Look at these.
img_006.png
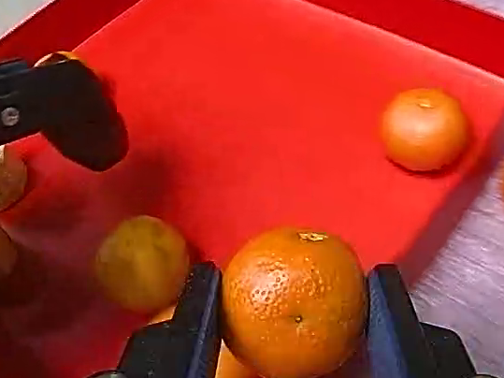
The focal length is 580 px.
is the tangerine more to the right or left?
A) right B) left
A)

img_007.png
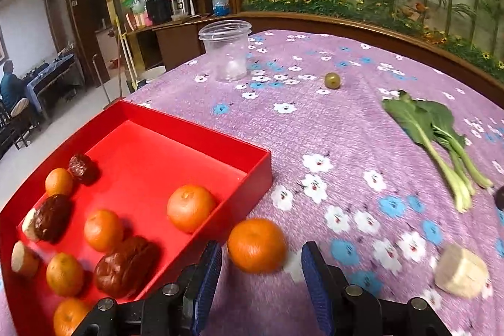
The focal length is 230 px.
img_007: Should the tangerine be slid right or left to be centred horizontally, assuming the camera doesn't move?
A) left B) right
B)

